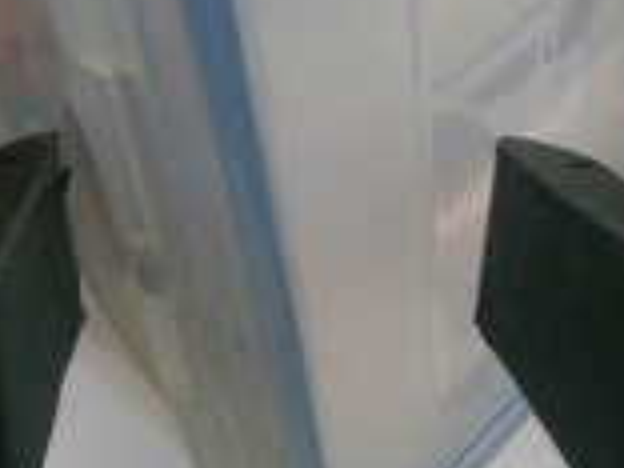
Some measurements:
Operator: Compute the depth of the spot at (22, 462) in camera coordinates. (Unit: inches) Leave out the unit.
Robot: 3.2
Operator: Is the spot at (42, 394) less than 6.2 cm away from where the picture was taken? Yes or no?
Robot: No
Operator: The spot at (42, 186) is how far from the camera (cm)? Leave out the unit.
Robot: 9.2
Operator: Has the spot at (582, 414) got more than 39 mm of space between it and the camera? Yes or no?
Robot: Yes
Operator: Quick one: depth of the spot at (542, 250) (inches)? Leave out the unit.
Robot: 3.8
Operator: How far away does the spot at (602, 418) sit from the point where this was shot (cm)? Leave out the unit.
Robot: 8.9
